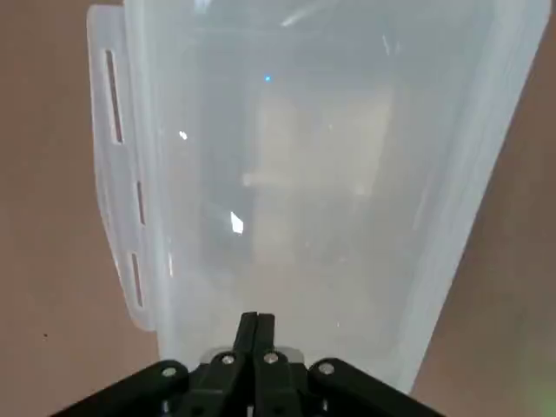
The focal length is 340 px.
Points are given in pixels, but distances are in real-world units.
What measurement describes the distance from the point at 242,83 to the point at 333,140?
2.98 inches

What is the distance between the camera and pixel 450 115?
0.243 m

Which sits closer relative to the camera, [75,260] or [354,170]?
[354,170]

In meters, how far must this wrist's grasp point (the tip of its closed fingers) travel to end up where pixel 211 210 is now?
0.134

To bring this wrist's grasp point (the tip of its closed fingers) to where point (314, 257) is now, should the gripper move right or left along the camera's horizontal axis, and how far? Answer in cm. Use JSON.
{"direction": "right", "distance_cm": 3.9}

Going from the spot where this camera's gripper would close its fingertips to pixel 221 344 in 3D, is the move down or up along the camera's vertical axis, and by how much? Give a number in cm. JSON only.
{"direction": "down", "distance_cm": 7.4}

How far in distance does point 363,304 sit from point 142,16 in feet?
0.934

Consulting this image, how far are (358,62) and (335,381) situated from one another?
0.203 metres

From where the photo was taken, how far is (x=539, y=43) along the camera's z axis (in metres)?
0.225

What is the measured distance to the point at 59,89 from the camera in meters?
0.247

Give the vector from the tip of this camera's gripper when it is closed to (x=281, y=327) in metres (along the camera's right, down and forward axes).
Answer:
(0.011, 0.056, 0.158)

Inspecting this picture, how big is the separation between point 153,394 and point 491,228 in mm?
291

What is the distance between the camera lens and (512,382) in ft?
1.207

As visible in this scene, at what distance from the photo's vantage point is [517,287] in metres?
0.312

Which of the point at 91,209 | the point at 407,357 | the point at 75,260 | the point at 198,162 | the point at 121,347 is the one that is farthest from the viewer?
the point at 121,347

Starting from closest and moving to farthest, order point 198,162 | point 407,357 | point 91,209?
point 198,162
point 91,209
point 407,357

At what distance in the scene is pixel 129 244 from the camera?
0.286 m

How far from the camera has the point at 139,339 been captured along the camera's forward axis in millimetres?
353

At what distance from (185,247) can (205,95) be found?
0.124 metres

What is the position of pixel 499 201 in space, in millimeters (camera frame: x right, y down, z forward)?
(181, -7, 275)

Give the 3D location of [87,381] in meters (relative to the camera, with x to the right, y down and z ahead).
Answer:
(-0.220, 0.197, 0.382)

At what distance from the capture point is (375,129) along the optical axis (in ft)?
0.803

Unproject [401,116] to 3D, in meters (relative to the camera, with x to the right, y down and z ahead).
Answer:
(0.089, -0.067, 0.242)

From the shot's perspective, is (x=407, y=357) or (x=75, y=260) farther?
(x=407, y=357)

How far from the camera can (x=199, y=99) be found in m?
0.238

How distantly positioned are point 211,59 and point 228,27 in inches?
0.92

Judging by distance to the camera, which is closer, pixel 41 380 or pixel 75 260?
pixel 75 260
